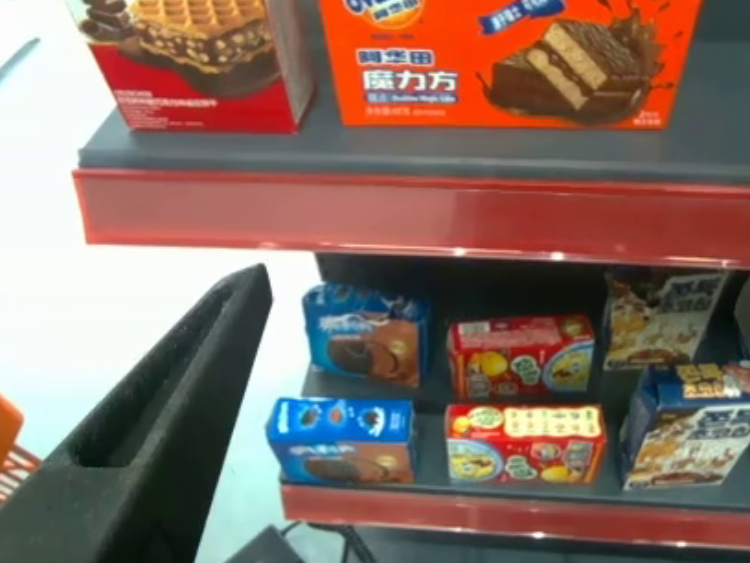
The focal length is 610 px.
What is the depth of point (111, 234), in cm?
32.4
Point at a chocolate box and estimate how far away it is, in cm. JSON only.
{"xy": [195, 48], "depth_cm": 28.4}
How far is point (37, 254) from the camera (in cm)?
149.7
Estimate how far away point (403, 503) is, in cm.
61.2
